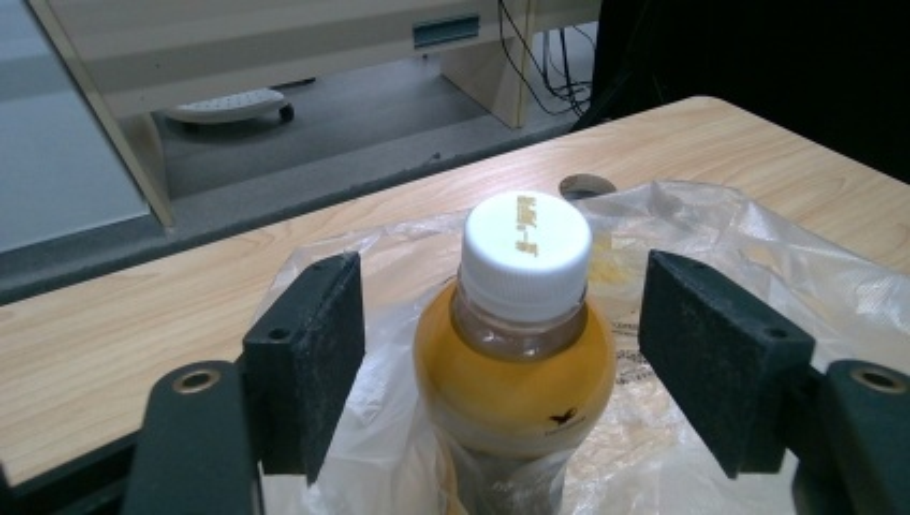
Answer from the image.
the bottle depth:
112 mm
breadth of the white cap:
28 mm
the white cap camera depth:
99 mm
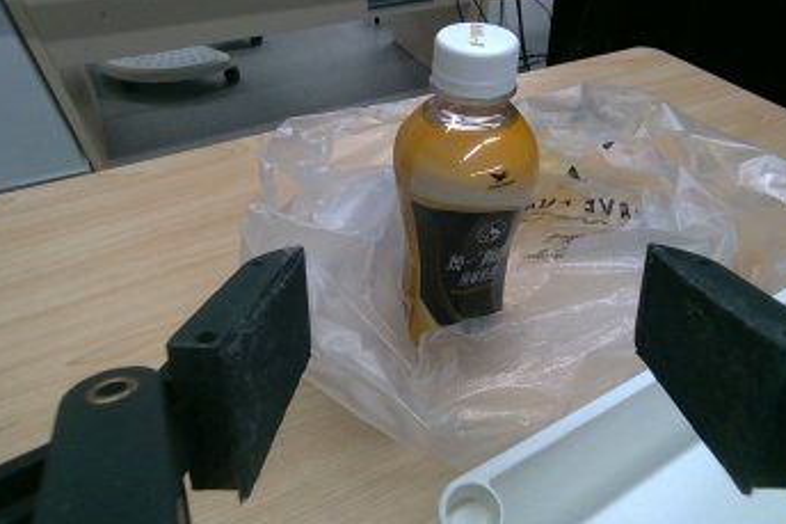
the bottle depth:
179 mm
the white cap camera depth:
164 mm
